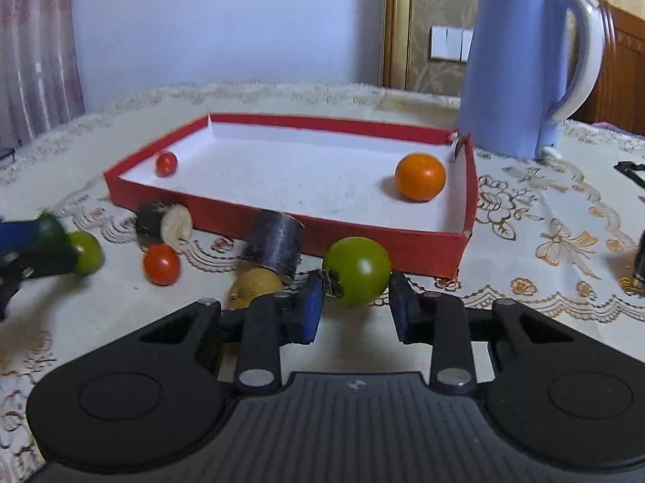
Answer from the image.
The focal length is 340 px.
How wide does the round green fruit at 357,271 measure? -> 2.4 cm
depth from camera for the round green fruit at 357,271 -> 13.1 cm
